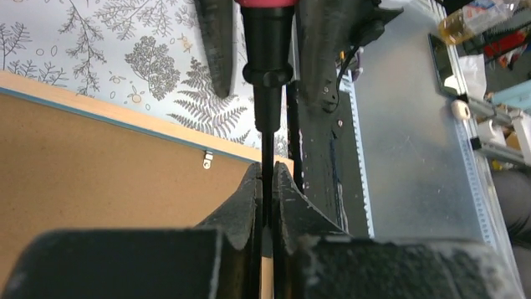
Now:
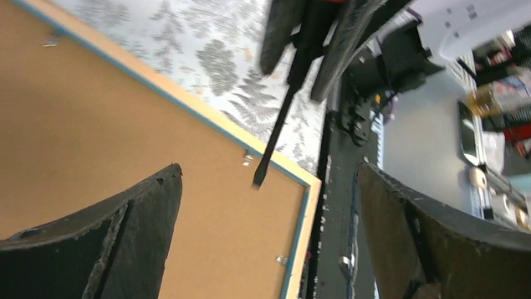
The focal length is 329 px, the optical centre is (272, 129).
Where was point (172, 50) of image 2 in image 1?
[94, 62]
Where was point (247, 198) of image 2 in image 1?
[215, 202]
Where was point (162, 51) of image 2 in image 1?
[83, 66]
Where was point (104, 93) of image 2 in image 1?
[21, 134]
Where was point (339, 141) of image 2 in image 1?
[308, 112]
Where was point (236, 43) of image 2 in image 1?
[169, 34]
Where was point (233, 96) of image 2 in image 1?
[179, 95]
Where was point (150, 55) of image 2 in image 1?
[68, 75]
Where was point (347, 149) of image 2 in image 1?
[318, 117]
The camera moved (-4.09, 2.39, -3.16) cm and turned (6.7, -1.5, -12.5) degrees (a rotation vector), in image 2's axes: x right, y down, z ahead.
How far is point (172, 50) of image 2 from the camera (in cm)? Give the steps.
In image 1: (94, 62)
Lens distortion: small
Without the rotation = (94, 62) rotated by (-6.7, 1.5, 12.5) degrees = (123, 67)
Parallax in x = 123 - 172 = -49 px
Pixels from centre = 123 - 272 = -149 px
Depth = (focal length · move right - pixels from centre · move ahead) / parallax = (329 · (-4.09) - (-149) · (-3.16)) / (-49) = (-1345.61 - 470.84) / (-49) = -1816.45 / (-49) = 37.1 cm
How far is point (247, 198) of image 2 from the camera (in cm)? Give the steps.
In image 1: (215, 202)
Lens distortion: small
Without the rotation = (215, 202) rotated by (-6.7, 1.5, 12.5) degrees = (203, 229)
Parallax in x = 203 - 247 = -44 px
Pixels from centre = 203 - 272 = -69 px
Depth = (focal length · move right - pixels from centre · move ahead) / parallax = (329 · (-4.09) - (-69) · (-3.16)) / (-44) = (-1345.61 - 218.04) / (-44) = -1563.65 / (-44) = 35.5 cm
